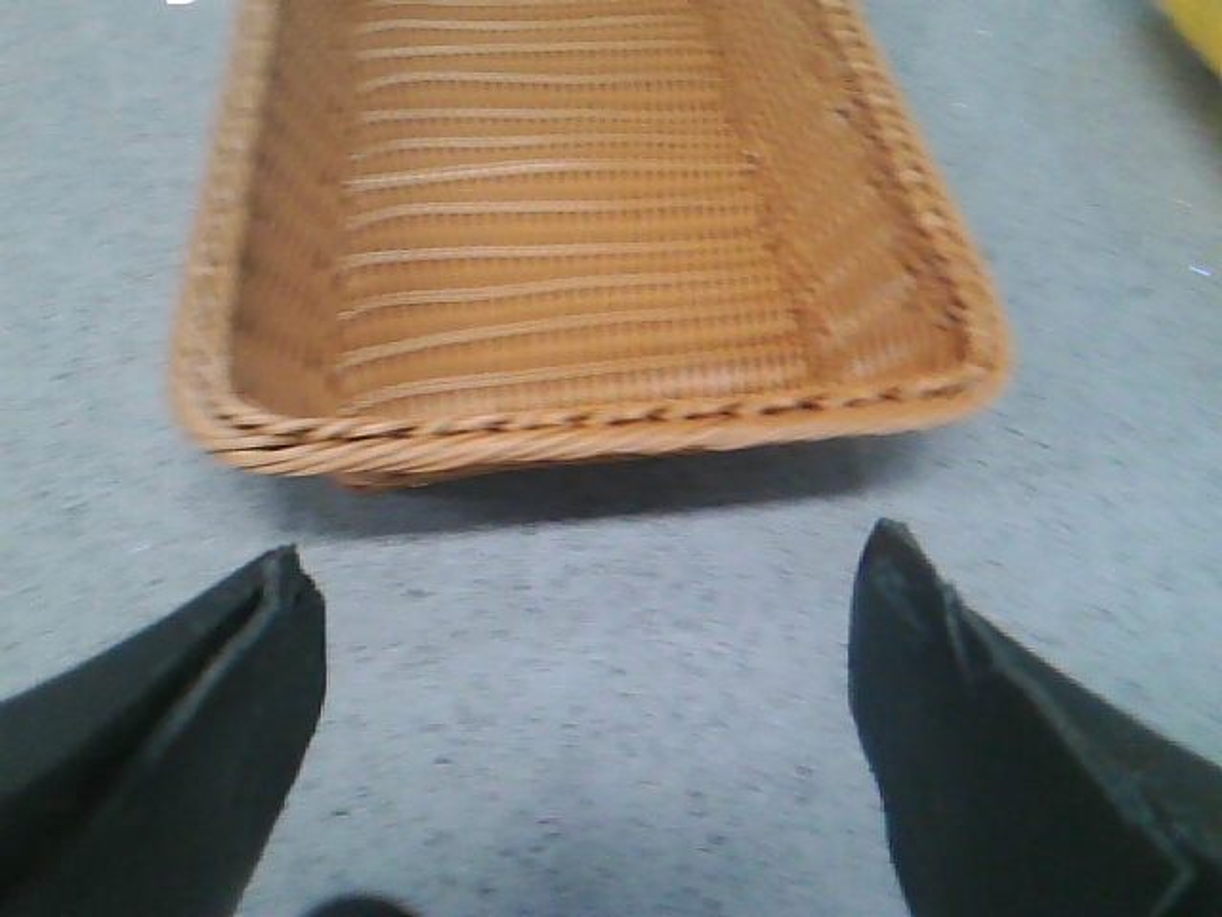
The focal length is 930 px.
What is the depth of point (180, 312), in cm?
26.2
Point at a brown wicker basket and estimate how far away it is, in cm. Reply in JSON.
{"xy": [575, 430], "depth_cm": 24.9}
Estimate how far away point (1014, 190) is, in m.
0.43
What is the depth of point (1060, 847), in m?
0.07
